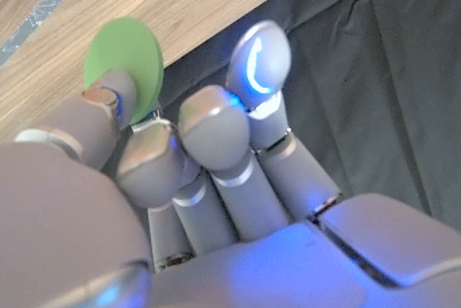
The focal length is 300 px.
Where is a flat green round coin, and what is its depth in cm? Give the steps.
Pixel: (123, 56)
Edges: (95, 36), (158, 99)
Apparent size = sqrt((158 - 95)^2 + (99 - 36)^2) = 89 px
Physical size: about 3.4 cm
Depth = focal length * physical size / apparent size = 300 * 3.4 / 89 = 11.5 cm
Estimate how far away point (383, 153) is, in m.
0.47
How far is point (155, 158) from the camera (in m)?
0.08
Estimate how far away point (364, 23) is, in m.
0.46
